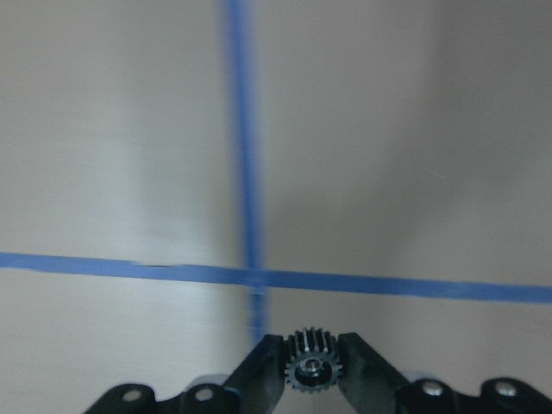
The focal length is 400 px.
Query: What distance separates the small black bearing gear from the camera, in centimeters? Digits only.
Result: 13.4
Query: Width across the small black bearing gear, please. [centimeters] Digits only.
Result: 1.8
